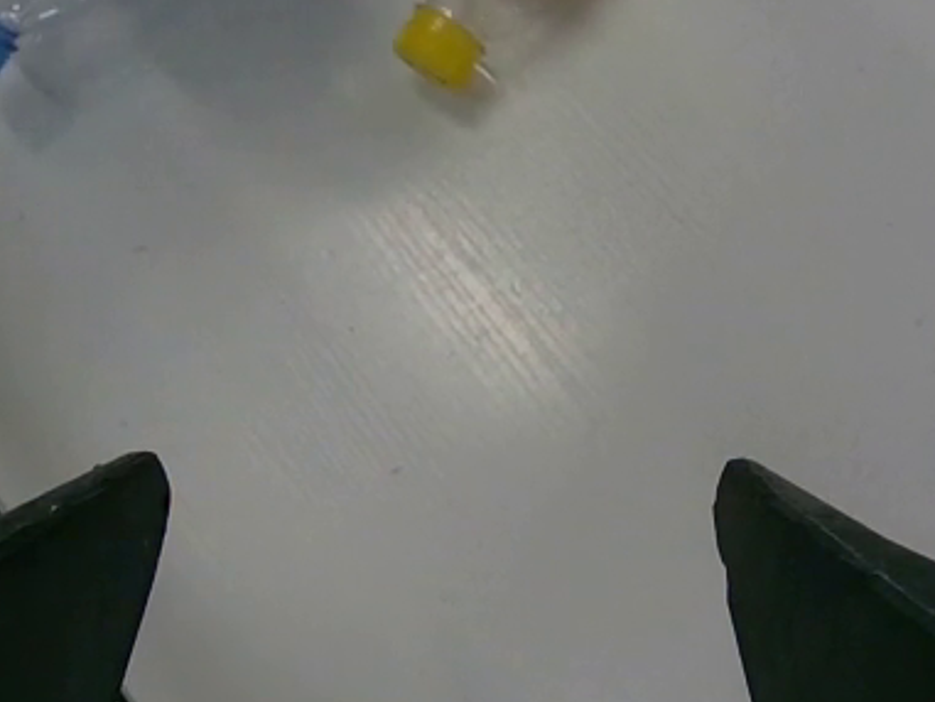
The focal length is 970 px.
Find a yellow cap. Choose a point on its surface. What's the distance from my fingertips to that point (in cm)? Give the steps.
Where the fingertips would meet: pixel (435, 480), depth ~ 14.9 cm
Yellow cap: pixel (438, 45), depth ~ 36.7 cm
Forward = object depth - fingertip depth = 36.7 - 14.9 = 21.8 cm
Right of the fingertips ~ -0.8 cm
Down from the fingertips ~ -13.8 cm
Total distance = sqrt(forward**2 + right**2 + down**2) = sqrt(21.8**2 + (-0.8)**2 + (-13.8)**2) = 25.8 cm
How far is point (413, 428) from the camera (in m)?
0.376
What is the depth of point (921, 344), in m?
0.355
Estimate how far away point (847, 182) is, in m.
0.370
